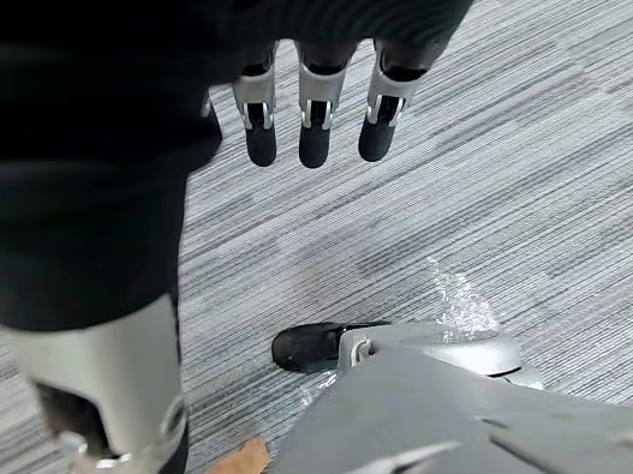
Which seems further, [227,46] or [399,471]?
[399,471]

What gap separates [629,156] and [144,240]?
791mm

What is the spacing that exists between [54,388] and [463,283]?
0.581 metres

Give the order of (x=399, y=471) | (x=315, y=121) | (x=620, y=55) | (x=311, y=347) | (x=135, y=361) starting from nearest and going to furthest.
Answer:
(x=135, y=361) → (x=399, y=471) → (x=315, y=121) → (x=311, y=347) → (x=620, y=55)

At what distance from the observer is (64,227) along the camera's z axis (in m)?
0.060

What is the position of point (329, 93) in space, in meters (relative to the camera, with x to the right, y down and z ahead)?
(0.006, -0.066, 0.170)

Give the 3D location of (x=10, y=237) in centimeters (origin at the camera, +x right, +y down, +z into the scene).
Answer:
(-5.1, 0.0, 5.7)

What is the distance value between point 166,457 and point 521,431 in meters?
0.117

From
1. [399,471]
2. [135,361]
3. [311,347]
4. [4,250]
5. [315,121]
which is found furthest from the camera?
[311,347]

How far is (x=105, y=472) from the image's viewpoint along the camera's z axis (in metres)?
0.089

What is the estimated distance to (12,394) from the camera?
1.862 feet

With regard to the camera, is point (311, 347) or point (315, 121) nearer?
point (315, 121)

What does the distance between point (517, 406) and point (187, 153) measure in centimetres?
16.2

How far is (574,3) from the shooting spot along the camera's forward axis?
730 mm

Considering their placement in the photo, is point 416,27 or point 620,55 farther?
point 620,55

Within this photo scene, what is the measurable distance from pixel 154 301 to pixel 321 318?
0.513 metres

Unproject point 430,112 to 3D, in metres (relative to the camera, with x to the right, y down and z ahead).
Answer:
(0.204, -0.225, 0.677)

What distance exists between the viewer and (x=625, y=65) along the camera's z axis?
2.233ft

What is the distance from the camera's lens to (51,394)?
77 millimetres

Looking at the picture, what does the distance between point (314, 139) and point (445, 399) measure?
145 millimetres

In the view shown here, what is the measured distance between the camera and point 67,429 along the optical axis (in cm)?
8.1

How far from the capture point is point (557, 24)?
718mm

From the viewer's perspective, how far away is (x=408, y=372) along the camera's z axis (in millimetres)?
211
